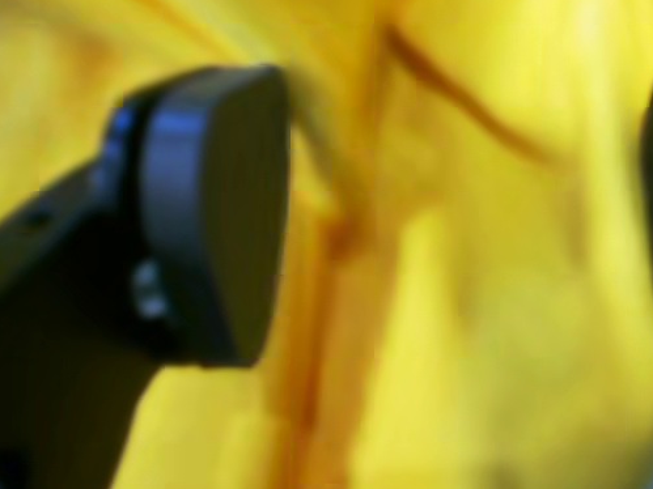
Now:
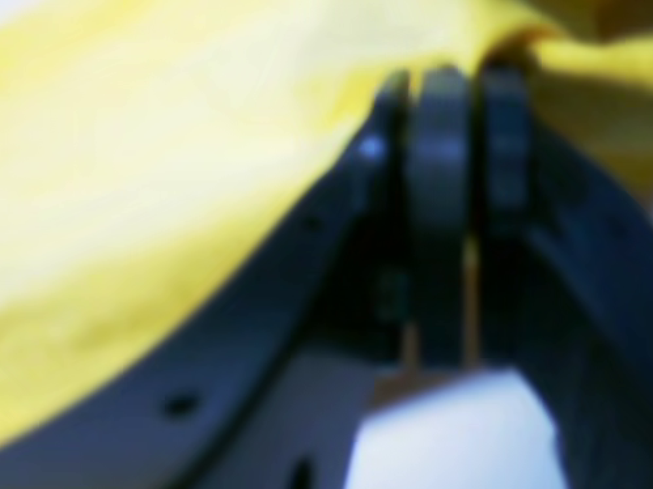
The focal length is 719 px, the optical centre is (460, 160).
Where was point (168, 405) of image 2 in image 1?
on the gripper
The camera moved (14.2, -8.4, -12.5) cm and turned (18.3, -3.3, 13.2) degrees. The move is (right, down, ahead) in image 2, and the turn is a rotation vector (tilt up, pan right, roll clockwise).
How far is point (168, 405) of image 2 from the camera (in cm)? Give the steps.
In image 1: it moves with the camera, so can't triangulate
Depth: about 5.9 cm
